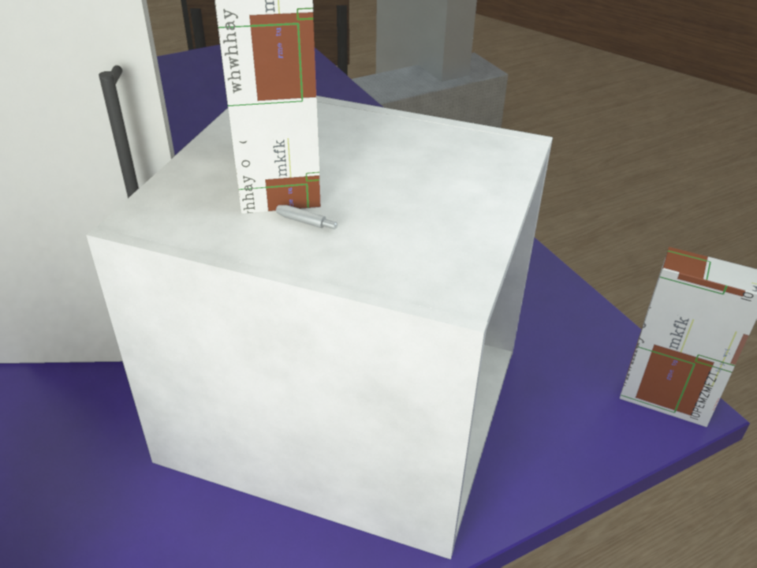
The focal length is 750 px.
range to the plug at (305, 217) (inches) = 22
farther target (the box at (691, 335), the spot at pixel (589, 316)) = spot at pixel (589, 316)
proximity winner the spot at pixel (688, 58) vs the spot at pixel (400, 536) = spot at pixel (400, 536)
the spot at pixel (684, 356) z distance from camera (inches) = 28
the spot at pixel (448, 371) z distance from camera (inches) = 20
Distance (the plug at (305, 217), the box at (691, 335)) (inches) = 15
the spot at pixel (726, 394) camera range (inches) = 80
